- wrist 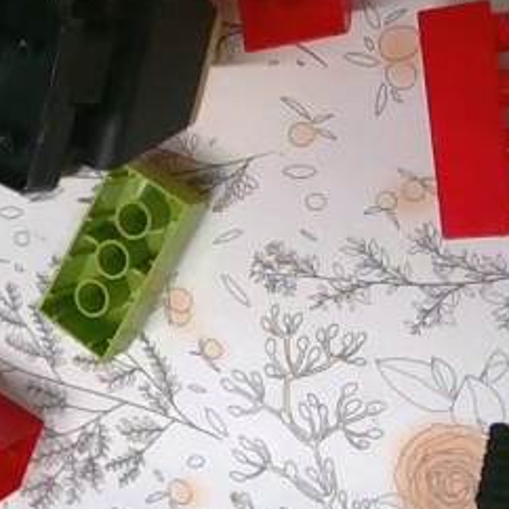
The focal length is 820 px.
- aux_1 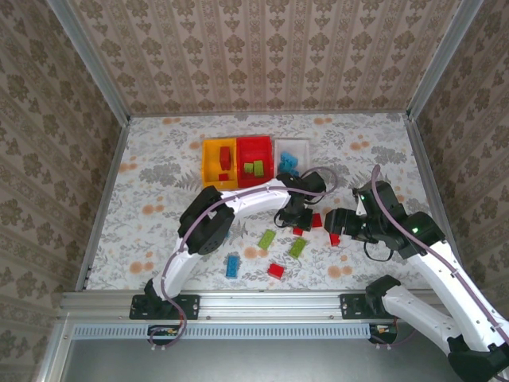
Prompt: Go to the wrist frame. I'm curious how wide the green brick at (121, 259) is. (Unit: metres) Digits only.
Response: 0.036

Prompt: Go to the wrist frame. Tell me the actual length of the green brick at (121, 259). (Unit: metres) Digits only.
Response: 0.067

